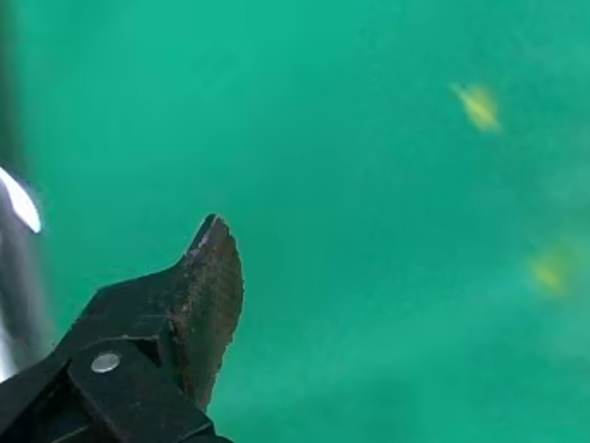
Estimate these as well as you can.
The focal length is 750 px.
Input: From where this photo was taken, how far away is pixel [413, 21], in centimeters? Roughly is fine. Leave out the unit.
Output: 29
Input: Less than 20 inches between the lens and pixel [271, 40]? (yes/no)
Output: yes
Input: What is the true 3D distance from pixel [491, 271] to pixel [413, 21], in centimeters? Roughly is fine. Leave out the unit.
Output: 10
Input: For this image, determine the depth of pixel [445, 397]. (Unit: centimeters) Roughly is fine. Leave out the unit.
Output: 26
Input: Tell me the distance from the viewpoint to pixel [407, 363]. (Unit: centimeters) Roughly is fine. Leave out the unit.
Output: 27
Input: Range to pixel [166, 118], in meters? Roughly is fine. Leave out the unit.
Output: 0.30
